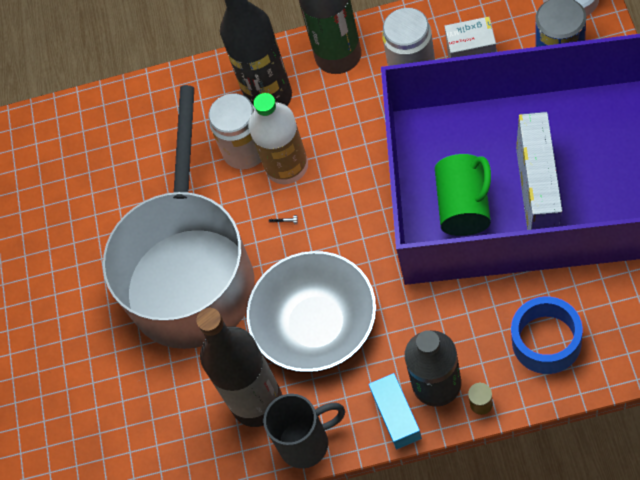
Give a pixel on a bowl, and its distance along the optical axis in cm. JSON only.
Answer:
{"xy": [311, 311], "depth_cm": 191.6}

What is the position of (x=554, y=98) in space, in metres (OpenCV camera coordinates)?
(0.357, -0.215, 2.012)

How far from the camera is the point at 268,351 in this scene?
73.40 inches

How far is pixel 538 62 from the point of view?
1.945 m

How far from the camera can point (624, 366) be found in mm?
1812

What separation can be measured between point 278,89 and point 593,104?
0.479 metres

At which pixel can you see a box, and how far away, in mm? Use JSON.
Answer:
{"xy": [538, 172], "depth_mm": 1852}

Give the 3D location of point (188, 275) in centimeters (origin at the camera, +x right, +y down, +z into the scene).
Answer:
(-19.6, 5.3, 197.2)

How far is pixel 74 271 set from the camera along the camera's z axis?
2.010 metres

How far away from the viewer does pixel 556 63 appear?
195.0cm

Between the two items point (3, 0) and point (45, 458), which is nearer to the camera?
point (45, 458)

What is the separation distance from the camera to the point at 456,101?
6.656 ft

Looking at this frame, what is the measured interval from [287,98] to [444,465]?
96.1 cm

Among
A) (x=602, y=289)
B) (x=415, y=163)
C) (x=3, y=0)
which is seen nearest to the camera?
(x=602, y=289)

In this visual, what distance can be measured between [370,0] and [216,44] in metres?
0.391

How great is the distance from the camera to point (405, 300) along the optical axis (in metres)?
1.905

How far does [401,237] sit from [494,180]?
0.643ft

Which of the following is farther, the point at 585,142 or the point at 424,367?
the point at 585,142

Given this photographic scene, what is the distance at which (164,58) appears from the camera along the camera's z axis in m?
3.237
